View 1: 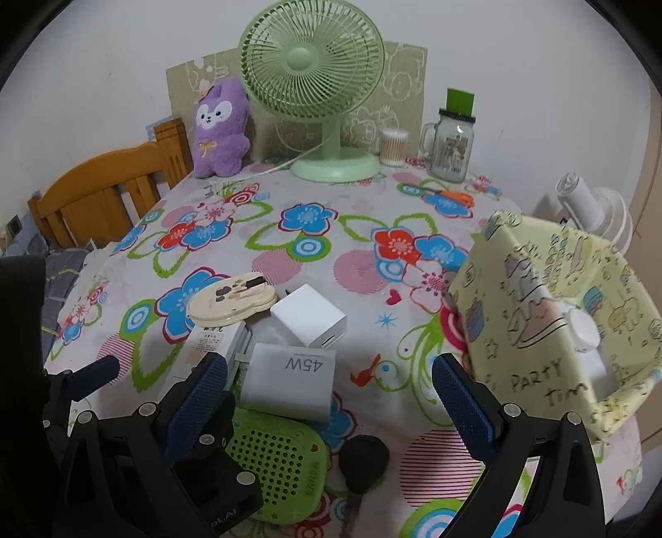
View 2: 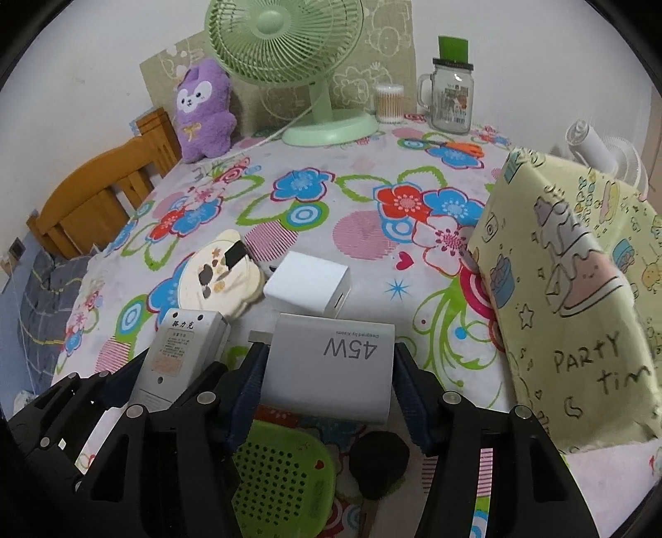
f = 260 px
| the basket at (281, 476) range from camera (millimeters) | 102 |
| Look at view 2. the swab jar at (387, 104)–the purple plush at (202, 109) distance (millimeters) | 342 |
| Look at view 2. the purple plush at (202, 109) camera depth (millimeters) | 345 |
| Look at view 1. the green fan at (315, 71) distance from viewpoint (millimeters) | 244 |
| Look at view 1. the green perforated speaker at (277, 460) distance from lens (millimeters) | 126 |
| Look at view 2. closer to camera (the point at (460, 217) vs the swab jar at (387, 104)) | point at (460, 217) |
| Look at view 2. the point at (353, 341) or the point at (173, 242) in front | point at (353, 341) |
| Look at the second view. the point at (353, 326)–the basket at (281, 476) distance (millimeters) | 88 |
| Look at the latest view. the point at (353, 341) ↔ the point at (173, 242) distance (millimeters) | 249 |
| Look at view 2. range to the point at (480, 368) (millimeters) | 129 |
